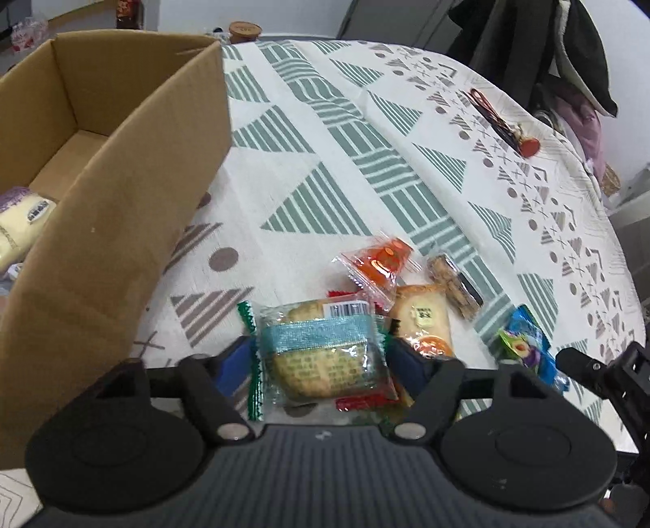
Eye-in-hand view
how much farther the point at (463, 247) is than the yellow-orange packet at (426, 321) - 67 mm
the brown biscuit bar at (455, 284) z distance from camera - 196 mm
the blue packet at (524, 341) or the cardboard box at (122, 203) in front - the cardboard box
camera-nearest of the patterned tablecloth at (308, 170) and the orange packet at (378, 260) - the orange packet
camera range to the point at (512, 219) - 274 mm
